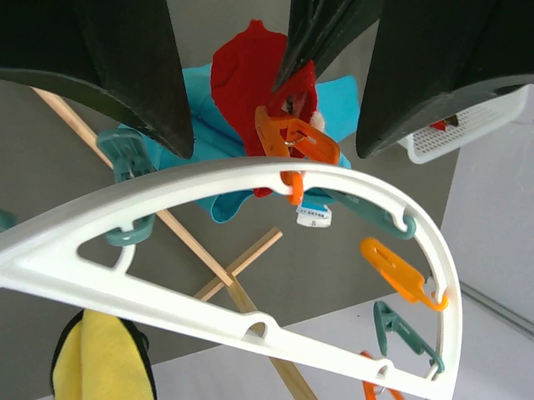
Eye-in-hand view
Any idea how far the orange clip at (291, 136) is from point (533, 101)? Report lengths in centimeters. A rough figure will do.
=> roughly 86 centimeters
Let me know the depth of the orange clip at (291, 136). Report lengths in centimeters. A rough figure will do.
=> roughly 16 centimeters
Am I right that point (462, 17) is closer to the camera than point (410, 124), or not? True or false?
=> true
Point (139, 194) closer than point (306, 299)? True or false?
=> true
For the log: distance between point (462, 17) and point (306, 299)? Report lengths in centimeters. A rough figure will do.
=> roughly 76 centimeters
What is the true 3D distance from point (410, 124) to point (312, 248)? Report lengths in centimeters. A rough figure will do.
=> roughly 64 centimeters
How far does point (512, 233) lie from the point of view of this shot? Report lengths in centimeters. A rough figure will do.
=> roughly 80 centimeters
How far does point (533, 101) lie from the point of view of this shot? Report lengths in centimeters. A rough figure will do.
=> roughly 74 centimeters
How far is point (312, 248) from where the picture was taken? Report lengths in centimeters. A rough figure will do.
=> roughly 72 centimeters
